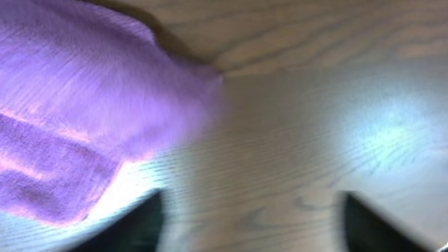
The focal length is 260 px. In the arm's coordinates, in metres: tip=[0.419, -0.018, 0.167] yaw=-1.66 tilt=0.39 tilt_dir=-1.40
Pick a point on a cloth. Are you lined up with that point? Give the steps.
Cloth: at (79, 51)
Going straight down, the gripper lands at: (184, 96)
Gap right in the picture ≈ -0.074 m
Gap up in the picture ≈ 0.047 m
Picture right, in the arm's axes = (cos(yaw), sin(yaw)) = (cos(-1.66), sin(-1.66)) = (-0.089, -0.996)
Picture up, in the arm's axes = (-sin(yaw), cos(yaw)) = (0.996, -0.089)
Move = gap right × picture right + gap up × picture up = -0.074 × (-0.089, -0.996) + 0.047 × (0.996, -0.089) = (0.053, 0.070) m
Goal = tip + move = (0.419, -0.018) + (0.053, 0.070) = (0.472, 0.052) m
Distance to move = √(0.053² + 0.070²) = 0.088 m
Lined up (within 0.02 m)? 0.088 ≥ 0.02, so no
